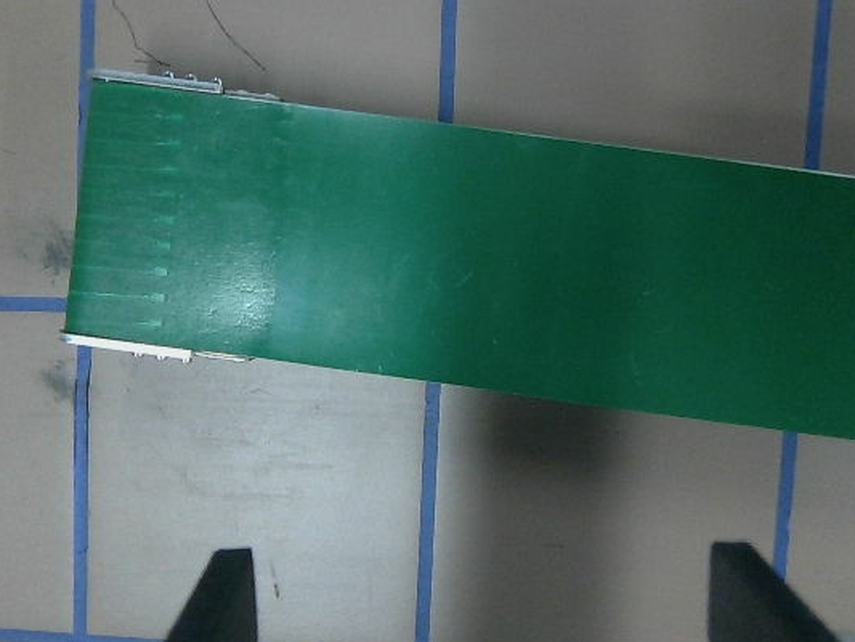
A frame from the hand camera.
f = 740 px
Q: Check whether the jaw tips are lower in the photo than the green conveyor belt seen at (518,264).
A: Yes.
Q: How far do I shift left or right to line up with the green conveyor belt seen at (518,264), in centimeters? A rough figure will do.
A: From here, 5 centimeters to the right.
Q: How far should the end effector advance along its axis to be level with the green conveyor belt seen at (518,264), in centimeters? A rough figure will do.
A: 27 centimeters forward.
